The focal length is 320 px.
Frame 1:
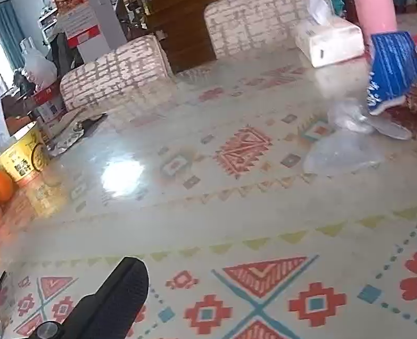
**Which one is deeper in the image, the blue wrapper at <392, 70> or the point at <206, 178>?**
the point at <206, 178>

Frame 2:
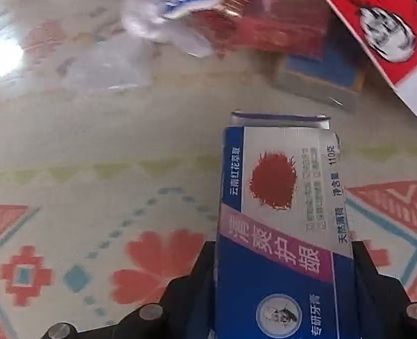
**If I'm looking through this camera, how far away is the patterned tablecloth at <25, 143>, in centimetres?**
~20.0 centimeters

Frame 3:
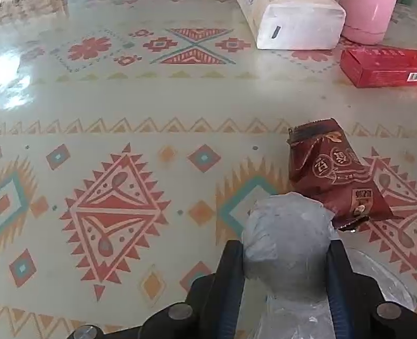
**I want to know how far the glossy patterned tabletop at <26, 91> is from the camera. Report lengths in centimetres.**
~29.2 centimeters

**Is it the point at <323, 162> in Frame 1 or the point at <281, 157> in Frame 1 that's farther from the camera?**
the point at <281, 157> in Frame 1

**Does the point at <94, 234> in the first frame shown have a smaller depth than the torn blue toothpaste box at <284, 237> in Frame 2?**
no

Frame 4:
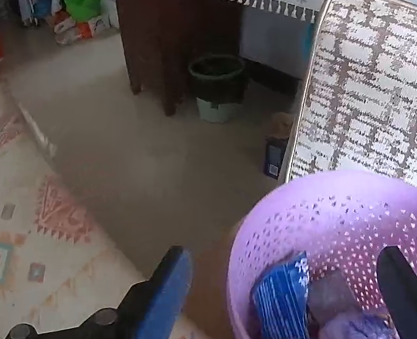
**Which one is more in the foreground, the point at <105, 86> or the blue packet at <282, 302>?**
the blue packet at <282, 302>

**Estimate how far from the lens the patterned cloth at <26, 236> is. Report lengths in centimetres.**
~26.9 centimeters

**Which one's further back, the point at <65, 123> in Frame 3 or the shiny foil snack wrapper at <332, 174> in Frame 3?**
the point at <65, 123> in Frame 3

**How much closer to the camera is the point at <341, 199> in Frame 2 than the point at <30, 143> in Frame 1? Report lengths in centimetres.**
53.1 centimeters

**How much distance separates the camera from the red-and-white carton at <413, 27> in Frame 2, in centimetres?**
~14.0 centimeters

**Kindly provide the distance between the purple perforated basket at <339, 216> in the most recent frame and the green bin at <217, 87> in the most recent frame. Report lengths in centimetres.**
~115.0 centimeters

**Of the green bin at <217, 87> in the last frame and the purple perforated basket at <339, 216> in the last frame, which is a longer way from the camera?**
the green bin

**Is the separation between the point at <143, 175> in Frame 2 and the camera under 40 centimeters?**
yes

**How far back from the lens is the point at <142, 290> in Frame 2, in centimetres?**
~14.0 centimeters

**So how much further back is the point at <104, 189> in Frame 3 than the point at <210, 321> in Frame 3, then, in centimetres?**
~13.4 centimeters

